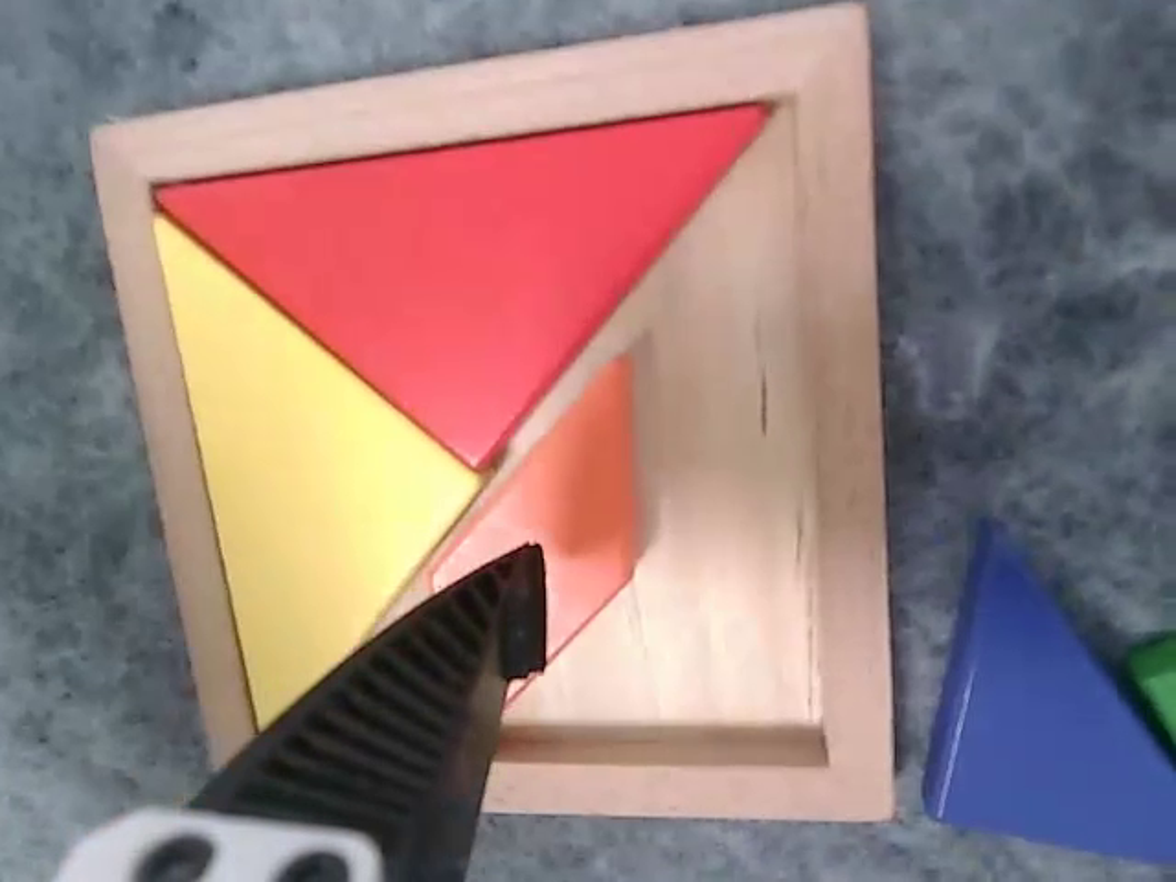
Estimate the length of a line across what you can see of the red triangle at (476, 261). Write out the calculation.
Physical span ≈ 4.9 cm
Opposite edges: (460, 146), (503, 450)
Span in the image = √((503 - 460)² + (450 - 146)²) = 307 px
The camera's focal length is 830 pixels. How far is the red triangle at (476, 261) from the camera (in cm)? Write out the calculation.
Depth = focal length · physical span / span in the image = 830 · 4.9 / 307 = 13.2 cm
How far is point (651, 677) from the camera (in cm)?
14.6
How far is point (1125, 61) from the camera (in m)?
0.113
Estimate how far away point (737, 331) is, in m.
0.131
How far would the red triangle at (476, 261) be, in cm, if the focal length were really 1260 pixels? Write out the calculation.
Depth = focal length · physical span / span in the image = 1260 · 4.9 / 307 = 20.1 cm
